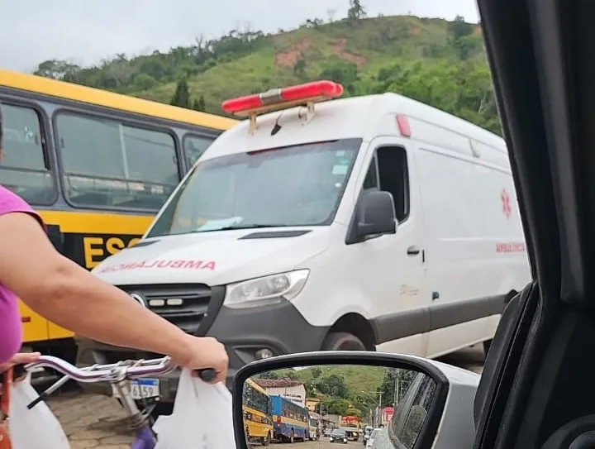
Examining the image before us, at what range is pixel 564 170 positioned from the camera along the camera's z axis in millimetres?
913

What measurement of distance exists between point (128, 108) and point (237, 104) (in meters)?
2.43

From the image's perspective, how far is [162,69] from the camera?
19.5m

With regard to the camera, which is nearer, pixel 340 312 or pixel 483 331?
pixel 340 312

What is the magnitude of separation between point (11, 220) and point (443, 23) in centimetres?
181

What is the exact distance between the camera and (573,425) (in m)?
0.99

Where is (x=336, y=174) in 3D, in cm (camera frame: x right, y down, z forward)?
(26, -34, 495)

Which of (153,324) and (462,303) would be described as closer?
(153,324)

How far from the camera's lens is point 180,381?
1914 mm

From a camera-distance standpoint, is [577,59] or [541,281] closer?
[577,59]

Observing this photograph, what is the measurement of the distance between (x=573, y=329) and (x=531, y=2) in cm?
47

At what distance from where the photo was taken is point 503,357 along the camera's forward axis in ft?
3.60

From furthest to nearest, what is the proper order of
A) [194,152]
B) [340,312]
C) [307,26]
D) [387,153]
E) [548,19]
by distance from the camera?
1. [307,26]
2. [194,152]
3. [387,153]
4. [340,312]
5. [548,19]

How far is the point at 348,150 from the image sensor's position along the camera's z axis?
16.6 feet

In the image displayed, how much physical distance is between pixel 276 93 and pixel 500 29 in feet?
15.6

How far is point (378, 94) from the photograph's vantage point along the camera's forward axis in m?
5.59

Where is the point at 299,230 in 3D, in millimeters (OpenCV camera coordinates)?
(13, 36, 4598)

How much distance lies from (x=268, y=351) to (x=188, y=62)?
16.8 meters

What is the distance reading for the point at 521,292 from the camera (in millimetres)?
1141

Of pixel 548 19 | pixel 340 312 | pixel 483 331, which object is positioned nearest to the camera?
pixel 548 19

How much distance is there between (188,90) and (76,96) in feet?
33.1

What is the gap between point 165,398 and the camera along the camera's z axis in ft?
9.80

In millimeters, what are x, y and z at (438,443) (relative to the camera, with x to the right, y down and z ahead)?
(200, 310, 1045)
